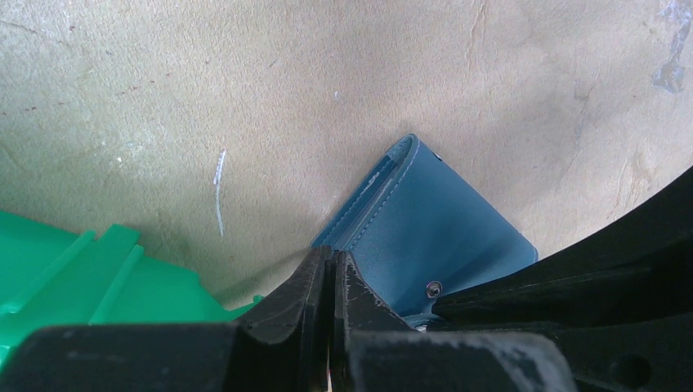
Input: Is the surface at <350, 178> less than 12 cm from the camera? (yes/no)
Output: no
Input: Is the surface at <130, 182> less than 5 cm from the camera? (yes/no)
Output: no
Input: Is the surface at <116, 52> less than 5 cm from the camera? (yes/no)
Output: no
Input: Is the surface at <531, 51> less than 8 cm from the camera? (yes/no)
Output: no
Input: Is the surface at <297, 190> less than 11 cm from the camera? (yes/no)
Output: no
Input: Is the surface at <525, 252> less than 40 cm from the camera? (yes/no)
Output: yes
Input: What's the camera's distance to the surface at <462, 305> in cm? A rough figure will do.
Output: 15 cm
